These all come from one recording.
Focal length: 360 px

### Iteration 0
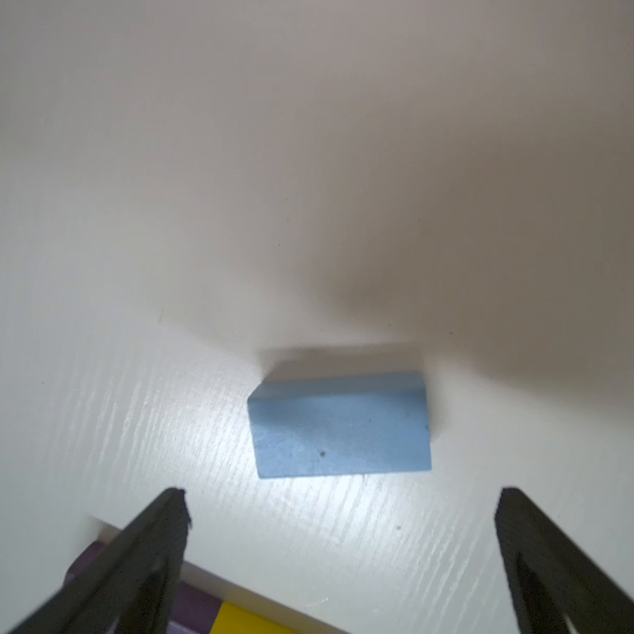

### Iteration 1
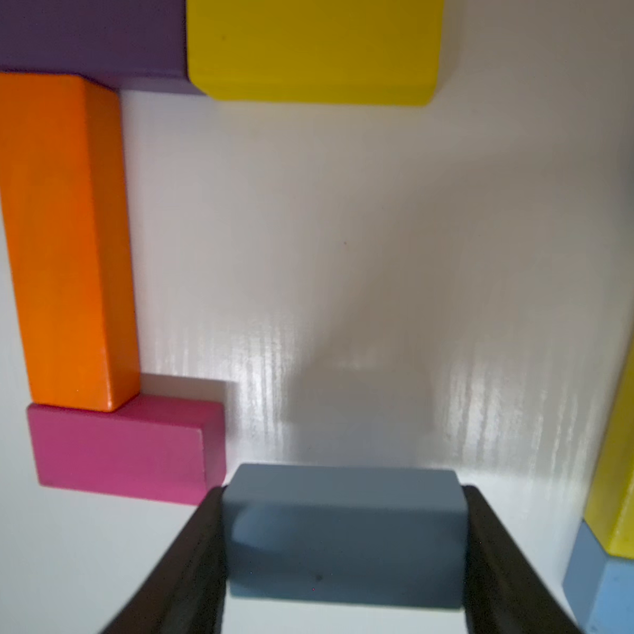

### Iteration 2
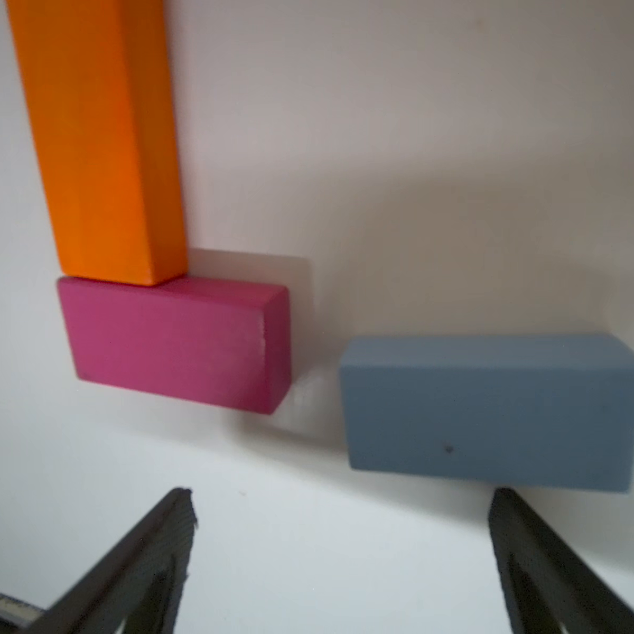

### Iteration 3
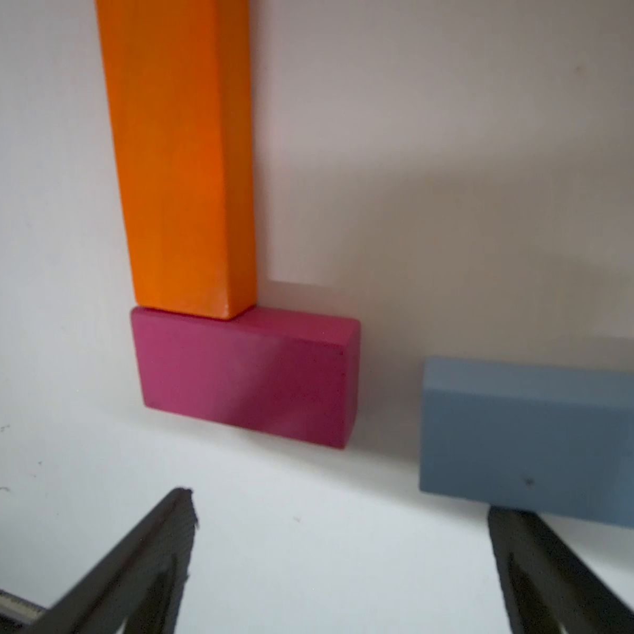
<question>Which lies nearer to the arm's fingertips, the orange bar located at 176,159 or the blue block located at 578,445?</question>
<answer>blue block</answer>
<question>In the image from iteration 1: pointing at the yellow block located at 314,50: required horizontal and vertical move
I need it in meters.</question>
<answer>left 0.006, up 0.103</answer>
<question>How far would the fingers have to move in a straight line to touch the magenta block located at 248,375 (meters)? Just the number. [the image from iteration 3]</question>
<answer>0.043</answer>
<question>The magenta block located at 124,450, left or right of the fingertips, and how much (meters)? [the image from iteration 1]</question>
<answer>left 0.072</answer>
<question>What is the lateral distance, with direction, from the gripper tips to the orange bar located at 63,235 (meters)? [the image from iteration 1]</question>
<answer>left 0.081</answer>
